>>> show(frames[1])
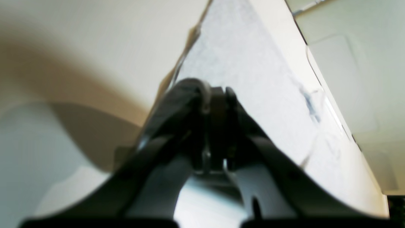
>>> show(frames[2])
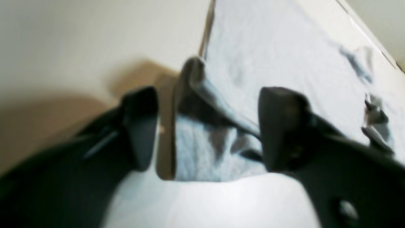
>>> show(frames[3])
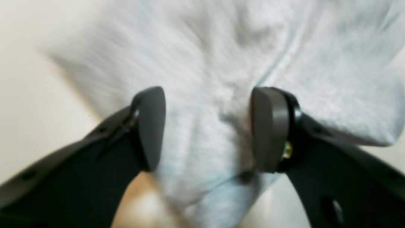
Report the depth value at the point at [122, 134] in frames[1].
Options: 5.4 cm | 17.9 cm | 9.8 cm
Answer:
17.9 cm
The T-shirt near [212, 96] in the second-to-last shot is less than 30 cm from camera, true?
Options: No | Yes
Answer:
Yes
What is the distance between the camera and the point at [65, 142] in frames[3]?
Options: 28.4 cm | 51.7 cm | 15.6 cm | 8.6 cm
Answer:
15.6 cm
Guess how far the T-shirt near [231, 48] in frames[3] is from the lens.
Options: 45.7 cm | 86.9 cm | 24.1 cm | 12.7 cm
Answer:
12.7 cm
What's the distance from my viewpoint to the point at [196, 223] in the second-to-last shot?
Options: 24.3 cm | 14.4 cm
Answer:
14.4 cm
